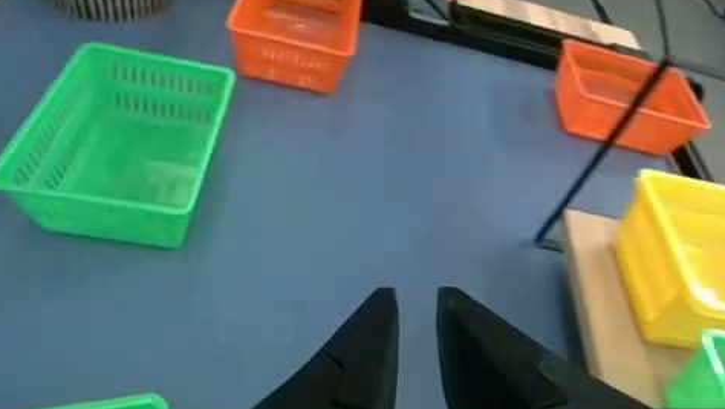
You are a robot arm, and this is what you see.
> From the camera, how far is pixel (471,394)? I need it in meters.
It's 0.079m away.
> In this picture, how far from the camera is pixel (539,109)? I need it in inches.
Estimated at 22.2in.
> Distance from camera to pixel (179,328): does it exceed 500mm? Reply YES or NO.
NO
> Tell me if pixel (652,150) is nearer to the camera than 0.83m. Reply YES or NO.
YES
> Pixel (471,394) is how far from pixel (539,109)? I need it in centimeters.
The distance is about 53.6cm.
